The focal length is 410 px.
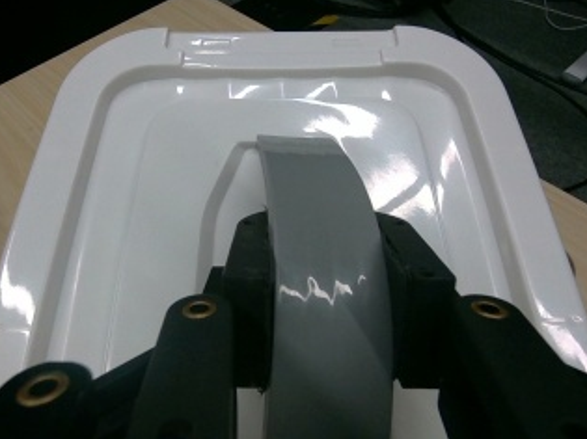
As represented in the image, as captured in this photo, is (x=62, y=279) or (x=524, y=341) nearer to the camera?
(x=524, y=341)

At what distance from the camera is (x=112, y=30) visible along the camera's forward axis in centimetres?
51.1

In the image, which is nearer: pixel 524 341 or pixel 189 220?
pixel 524 341

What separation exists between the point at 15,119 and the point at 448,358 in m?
0.495

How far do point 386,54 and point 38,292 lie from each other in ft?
0.480

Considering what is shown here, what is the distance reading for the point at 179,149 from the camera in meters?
0.149

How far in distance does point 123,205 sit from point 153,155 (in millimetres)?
23

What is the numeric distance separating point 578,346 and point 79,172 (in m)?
0.151

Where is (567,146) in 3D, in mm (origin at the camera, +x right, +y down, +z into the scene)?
(857, -231, 1278)

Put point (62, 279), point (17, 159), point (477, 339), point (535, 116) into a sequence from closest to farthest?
point (477, 339)
point (62, 279)
point (17, 159)
point (535, 116)

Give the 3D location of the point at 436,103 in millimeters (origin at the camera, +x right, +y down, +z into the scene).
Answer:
(54, -44, 154)

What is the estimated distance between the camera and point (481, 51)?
1.522 m

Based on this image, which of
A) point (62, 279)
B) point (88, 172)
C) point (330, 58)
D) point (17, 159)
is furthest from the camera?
point (17, 159)

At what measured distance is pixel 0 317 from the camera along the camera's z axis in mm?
102

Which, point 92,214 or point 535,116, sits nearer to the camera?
point 92,214

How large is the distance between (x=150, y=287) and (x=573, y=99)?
167.0 centimetres

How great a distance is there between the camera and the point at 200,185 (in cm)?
14.1

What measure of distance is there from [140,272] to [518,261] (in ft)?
0.352

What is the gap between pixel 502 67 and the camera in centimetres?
147.5

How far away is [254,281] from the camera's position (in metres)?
0.070

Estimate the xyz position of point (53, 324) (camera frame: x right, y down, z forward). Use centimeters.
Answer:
(-6.5, 2.8, 10.8)

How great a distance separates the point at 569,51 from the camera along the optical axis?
1.525 meters

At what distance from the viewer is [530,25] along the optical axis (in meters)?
1.612
